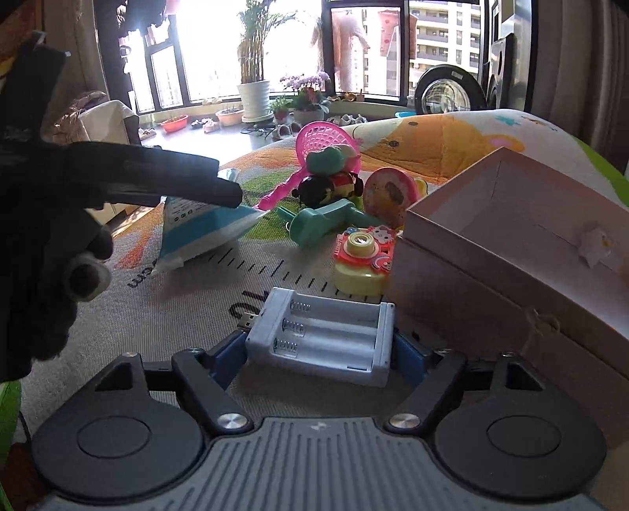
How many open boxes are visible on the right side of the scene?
One open box
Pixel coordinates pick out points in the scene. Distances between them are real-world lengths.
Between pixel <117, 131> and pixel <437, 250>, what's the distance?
~157.8 cm
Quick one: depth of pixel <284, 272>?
~21.4 cm
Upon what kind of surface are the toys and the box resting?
A colourful printed mat or cloth
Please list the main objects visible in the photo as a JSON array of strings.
["battery charger", "open box", "blue and white packet", "pink toy with a perforated head", "teal toy", "red and yellow toy", "potted plants", "black gripper"]
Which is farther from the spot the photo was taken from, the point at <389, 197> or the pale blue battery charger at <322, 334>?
the point at <389, 197>
